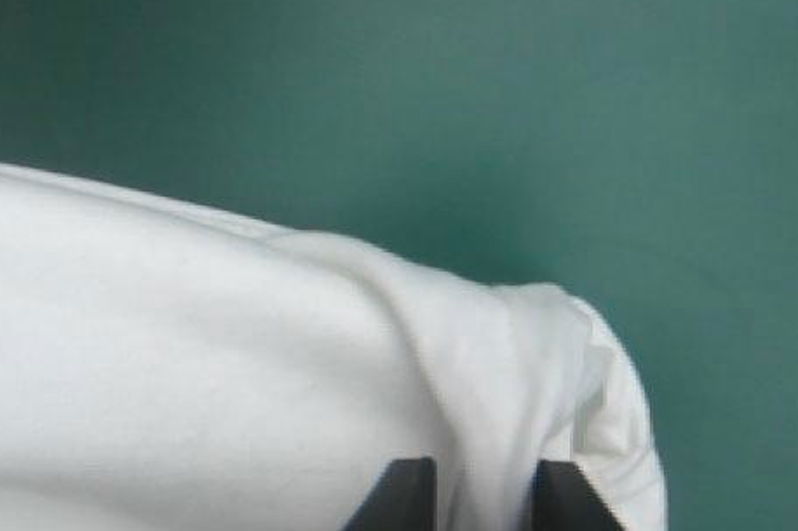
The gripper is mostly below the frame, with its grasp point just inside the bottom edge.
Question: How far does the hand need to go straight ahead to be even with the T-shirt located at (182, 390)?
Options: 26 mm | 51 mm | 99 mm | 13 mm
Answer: 26 mm

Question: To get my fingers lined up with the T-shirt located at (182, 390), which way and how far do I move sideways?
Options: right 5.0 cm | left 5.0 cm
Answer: left 5.0 cm

